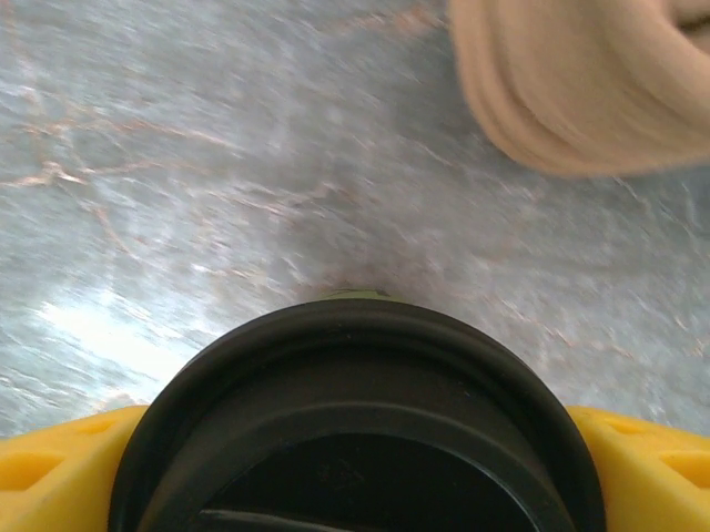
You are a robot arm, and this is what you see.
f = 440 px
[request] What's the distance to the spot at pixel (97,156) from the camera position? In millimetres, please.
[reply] 167 mm
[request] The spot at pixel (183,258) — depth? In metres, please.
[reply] 0.176 m
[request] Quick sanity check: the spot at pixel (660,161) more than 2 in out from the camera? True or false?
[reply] True
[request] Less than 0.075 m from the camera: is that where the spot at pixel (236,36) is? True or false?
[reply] False
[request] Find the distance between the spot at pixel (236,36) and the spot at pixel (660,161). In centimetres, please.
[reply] 14.7 cm
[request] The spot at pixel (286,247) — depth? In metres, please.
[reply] 0.178 m
